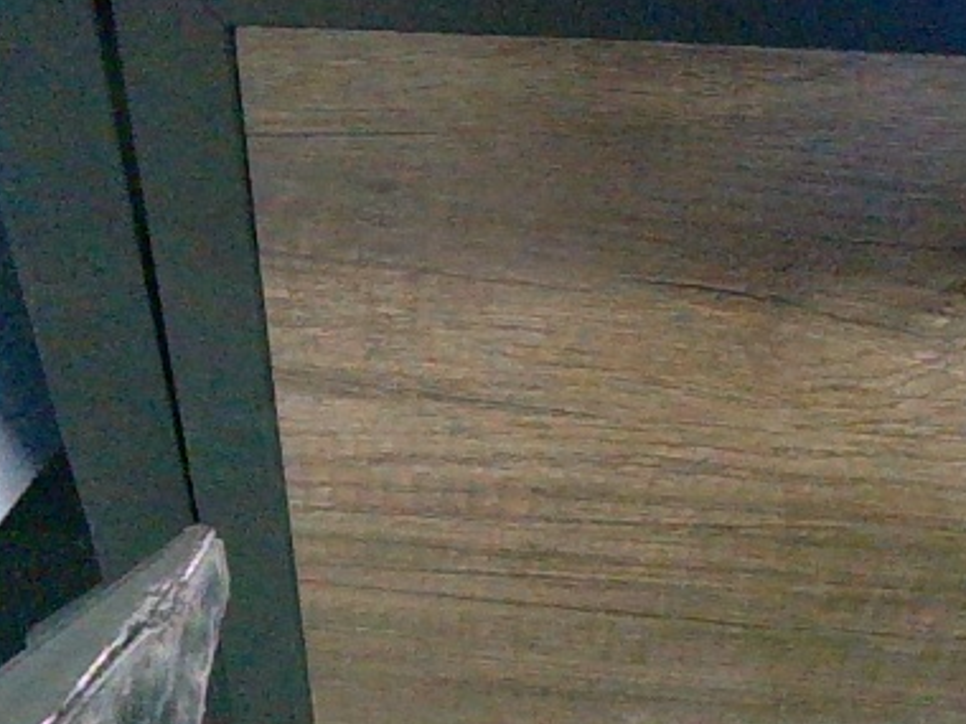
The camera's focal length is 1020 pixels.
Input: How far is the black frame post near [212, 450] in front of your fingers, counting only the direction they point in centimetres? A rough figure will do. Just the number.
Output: 14
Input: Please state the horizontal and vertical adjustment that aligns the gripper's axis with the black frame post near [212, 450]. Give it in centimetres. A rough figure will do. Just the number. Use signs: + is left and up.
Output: [+9, -8]
